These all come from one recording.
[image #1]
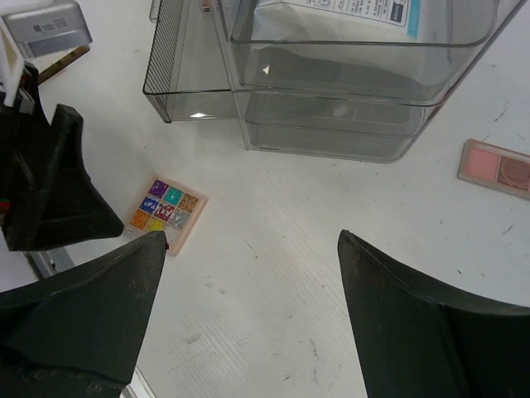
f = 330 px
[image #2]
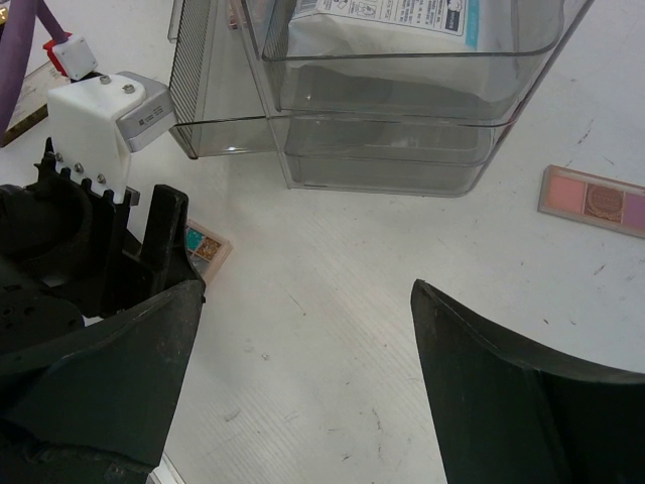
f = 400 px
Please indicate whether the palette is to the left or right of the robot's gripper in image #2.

Right.

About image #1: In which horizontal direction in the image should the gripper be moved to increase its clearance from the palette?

Right.

